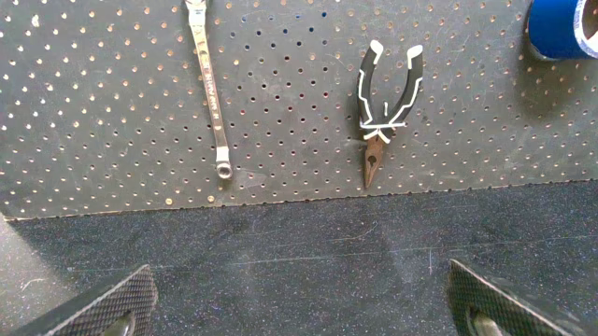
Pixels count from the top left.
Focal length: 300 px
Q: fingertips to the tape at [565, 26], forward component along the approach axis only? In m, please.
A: 0.246 m
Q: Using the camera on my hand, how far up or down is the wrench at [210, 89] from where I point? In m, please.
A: 0.009 m up
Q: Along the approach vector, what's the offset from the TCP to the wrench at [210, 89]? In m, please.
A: 0.235 m
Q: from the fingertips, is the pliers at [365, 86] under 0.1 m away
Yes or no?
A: No
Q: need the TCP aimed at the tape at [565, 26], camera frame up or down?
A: Up
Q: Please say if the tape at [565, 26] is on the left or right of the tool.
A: Right
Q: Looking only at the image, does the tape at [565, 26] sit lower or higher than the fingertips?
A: Higher
